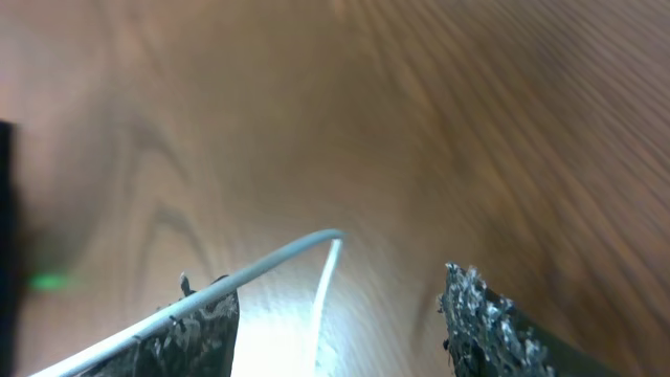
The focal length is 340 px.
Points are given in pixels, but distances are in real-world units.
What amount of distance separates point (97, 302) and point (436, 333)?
0.260 m

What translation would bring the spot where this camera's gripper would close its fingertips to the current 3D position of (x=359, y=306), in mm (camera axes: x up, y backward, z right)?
(-37, -110, 17)

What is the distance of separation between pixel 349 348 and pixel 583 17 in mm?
265

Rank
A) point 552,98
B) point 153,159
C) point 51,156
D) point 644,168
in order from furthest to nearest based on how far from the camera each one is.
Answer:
point 51,156
point 153,159
point 552,98
point 644,168

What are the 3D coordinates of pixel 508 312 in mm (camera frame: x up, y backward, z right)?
(-26, -71, 37)

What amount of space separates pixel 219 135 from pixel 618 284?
288 mm

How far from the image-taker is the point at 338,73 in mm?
277

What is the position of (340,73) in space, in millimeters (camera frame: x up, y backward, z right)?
(92, -276, 7)

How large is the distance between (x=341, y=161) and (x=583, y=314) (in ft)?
0.538

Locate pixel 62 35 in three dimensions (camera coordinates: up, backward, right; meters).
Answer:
(0.206, -0.457, -0.366)

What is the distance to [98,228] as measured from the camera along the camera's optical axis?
30.1cm

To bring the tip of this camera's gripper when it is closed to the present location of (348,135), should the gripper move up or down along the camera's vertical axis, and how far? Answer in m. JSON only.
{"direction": "up", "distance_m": 0.073}

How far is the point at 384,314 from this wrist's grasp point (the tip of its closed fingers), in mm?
116

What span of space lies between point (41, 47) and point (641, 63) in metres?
0.652

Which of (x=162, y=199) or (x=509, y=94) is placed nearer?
(x=509, y=94)

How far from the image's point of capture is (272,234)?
0.242 meters

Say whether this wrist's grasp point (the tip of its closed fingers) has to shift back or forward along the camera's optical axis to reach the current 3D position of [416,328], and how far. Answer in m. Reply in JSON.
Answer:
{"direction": "forward", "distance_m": 0.096}

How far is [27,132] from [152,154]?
0.211 m

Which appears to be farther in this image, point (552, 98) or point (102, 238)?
point (102, 238)

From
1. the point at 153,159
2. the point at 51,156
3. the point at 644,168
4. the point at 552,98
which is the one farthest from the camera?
the point at 51,156

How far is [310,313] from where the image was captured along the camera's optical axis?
0.699 feet

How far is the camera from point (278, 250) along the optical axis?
23.6 cm

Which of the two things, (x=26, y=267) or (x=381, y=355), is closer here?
(x=381, y=355)

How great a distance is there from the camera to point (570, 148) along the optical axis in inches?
7.86

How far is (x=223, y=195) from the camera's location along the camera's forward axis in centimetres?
27.0

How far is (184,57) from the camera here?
13.84 inches

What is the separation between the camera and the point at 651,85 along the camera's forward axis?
0.649ft
